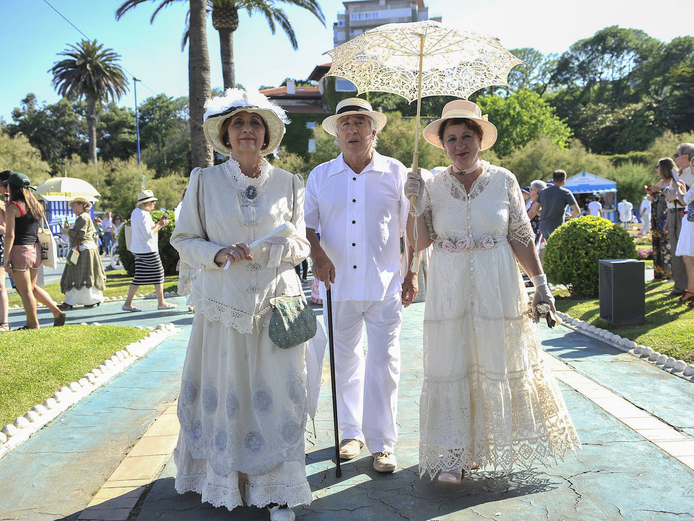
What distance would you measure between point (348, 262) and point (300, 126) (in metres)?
48.6

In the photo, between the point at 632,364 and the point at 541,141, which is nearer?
the point at 632,364

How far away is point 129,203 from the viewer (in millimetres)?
43377

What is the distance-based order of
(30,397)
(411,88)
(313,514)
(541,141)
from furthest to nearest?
(541,141)
(30,397)
(411,88)
(313,514)

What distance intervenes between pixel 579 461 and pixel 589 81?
7997cm

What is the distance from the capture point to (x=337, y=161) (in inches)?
163

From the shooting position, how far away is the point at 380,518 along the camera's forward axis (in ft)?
10.1

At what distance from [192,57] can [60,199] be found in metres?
14.0

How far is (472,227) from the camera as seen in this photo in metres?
3.57

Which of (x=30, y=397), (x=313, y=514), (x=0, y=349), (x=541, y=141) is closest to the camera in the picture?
(x=313, y=514)

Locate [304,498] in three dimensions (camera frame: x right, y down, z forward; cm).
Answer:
(-22, 122, 308)

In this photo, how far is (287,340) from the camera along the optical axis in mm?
3083

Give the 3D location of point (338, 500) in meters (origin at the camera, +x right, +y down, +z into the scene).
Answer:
(-0.05, 1.32, 3.31)

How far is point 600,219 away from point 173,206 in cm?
3535

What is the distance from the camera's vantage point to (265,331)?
3.21 metres

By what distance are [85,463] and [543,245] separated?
10120mm

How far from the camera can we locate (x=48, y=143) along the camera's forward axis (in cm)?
5905

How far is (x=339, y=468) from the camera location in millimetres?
3633

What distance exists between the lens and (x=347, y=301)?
13.0ft

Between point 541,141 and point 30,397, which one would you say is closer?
point 30,397

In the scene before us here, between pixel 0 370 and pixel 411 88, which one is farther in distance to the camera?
pixel 0 370

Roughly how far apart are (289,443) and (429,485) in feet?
3.03

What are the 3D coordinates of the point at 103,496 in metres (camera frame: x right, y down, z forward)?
(-1.37, 1.33, 3.39)
